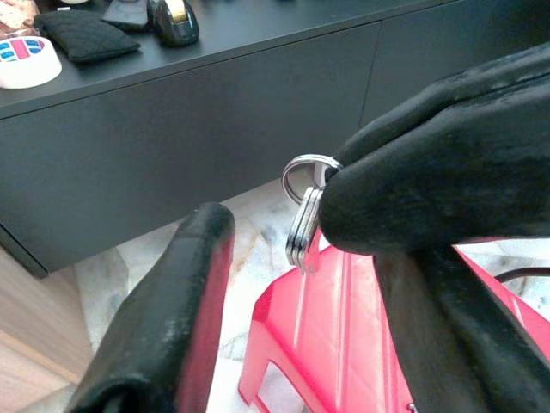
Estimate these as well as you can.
Measured in 3D, the distance from point (61,57) to point (413,257) is twenty-five inches.
The distance between the lens and point (262,58) is twenty-four inches.
In the comparison between point (27,243) and point (365,35), the closer to the camera is point (27,243).
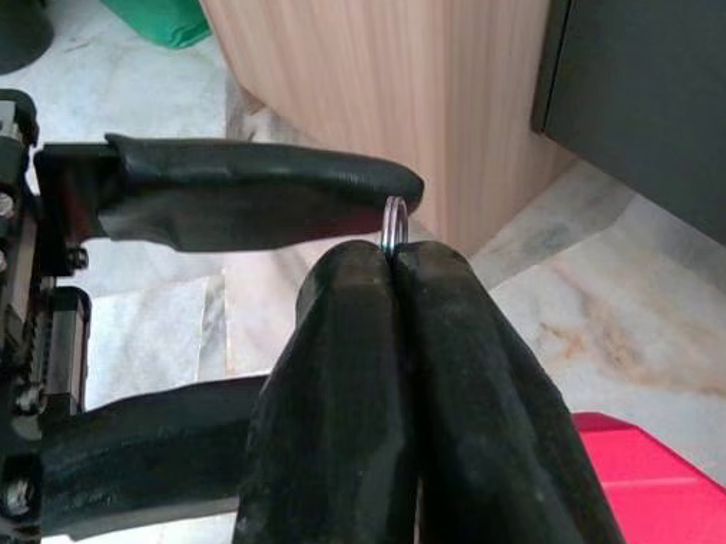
Measured in 3D, the distance from point (699,75) to point (169,318) is thirty-three inches.
The distance between the lens and point (143,405) is four inches.
In the comparison between point (699,75) and point (592,480), the closer to the camera is point (592,480).
